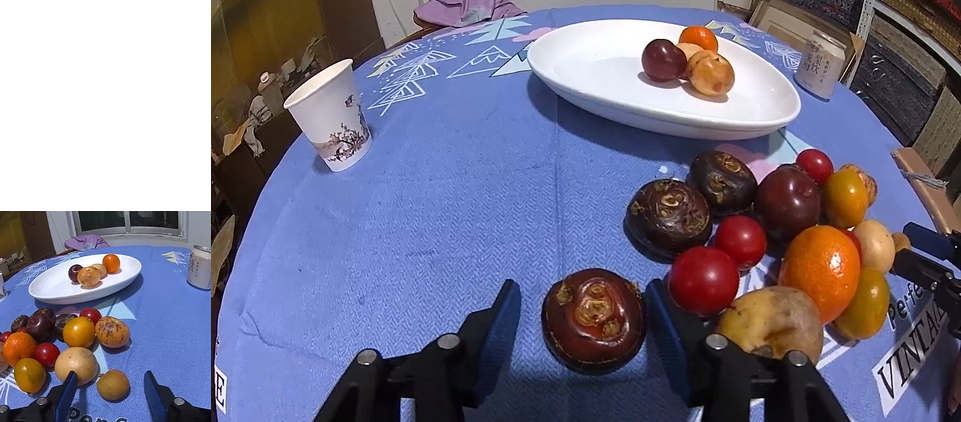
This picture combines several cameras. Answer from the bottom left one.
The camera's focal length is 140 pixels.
> For a 0.01 m opening, is the longan seen at [113, 384] narrow enough? Answer yes or no.
No.
> Compare the drink can seen at [201, 267] with the longan seen at [113, 384]: which one is closer to the camera?
The longan is in front.
